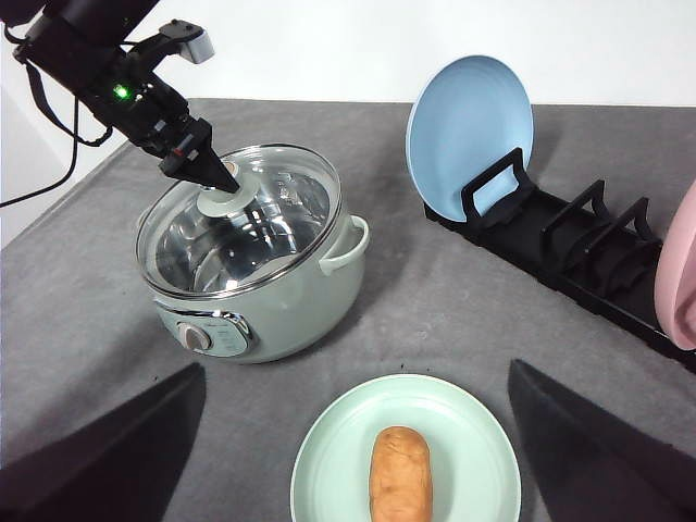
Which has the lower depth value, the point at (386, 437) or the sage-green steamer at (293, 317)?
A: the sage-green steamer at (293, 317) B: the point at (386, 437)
B: the point at (386, 437)

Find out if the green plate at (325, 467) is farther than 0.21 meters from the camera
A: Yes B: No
A: Yes

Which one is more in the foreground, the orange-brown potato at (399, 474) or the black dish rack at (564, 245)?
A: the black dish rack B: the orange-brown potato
B: the orange-brown potato

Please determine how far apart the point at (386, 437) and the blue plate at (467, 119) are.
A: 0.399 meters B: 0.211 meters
A: 0.399 meters

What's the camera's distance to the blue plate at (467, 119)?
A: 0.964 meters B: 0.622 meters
B: 0.622 meters

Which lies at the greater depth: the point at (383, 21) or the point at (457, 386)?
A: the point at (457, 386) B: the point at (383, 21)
B: the point at (383, 21)

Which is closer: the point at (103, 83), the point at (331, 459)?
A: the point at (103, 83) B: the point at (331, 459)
A: the point at (103, 83)

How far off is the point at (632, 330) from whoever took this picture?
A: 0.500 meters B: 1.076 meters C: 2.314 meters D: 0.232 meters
A: 0.500 meters

